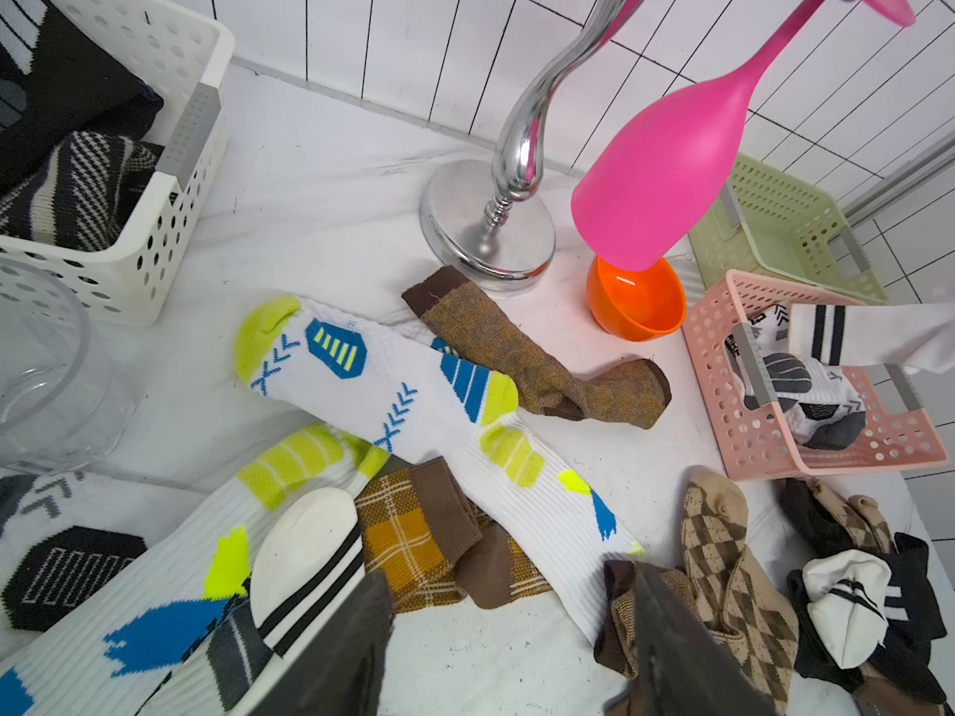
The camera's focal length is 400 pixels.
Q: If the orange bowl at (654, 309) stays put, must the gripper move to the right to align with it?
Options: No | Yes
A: Yes
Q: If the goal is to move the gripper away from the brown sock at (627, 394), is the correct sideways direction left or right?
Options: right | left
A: left
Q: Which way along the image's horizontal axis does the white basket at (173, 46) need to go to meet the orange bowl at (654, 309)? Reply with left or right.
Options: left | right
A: right
